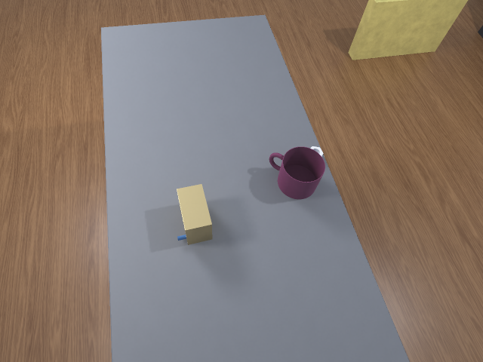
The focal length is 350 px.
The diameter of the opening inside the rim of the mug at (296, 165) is 0.090 m.
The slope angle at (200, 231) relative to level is 90°.
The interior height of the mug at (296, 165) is 0.071 m.
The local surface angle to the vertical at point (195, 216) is 90°.
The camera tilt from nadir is 31°.
